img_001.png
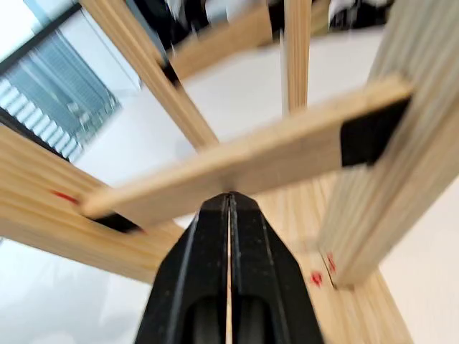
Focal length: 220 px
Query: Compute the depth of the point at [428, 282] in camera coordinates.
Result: I'd say 17.4 centimeters.
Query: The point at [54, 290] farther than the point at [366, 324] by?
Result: 16.6 centimeters.
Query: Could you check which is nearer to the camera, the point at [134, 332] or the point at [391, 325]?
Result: The point at [391, 325] is closest.
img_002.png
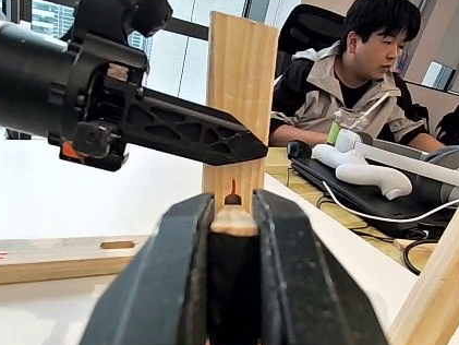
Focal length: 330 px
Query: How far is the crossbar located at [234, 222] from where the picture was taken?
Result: The depth is 8.5 centimeters.
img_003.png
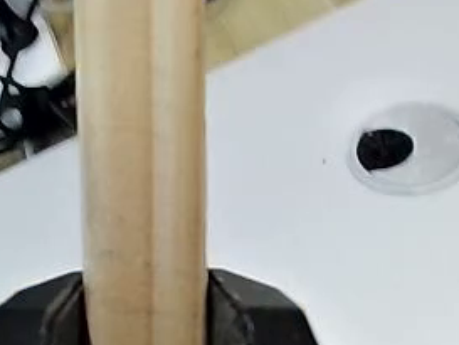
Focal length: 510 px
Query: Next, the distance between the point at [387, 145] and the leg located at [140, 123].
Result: About 22.2 centimeters.
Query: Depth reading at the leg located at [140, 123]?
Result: It's 8.7 centimeters away.
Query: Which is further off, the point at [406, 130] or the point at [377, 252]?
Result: It would be the point at [406, 130].
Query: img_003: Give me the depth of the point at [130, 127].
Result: About 8.7 centimeters from the camera.
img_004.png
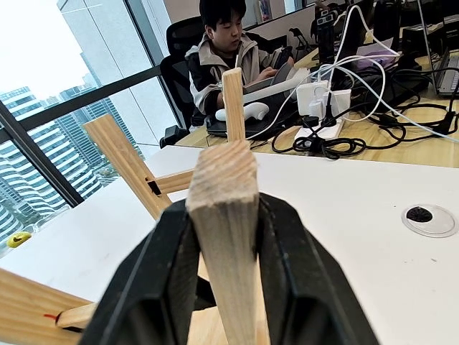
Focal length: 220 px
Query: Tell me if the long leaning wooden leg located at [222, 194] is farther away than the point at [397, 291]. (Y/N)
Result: N
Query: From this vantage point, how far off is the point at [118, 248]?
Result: About 41.8 centimeters.
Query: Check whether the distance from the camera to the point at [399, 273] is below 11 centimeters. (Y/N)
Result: N
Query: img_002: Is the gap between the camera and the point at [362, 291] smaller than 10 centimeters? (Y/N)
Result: Y
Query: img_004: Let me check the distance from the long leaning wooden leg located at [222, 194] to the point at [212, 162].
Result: Best guess: 1.7 centimeters.
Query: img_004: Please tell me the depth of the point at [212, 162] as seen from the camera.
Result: The point at [212, 162] sits about 8.2 centimeters away.
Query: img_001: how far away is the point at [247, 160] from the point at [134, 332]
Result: My estimate is 26.4 centimeters.
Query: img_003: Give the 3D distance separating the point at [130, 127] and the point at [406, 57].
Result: It comes to 27.3 centimeters.
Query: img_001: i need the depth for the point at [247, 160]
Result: The depth is 8.4 centimeters.
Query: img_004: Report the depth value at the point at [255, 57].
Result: About 116.8 centimeters from the camera.
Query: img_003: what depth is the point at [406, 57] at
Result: 32.8 centimeters.
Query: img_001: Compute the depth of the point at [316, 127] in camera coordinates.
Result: 7.2 centimeters or so.
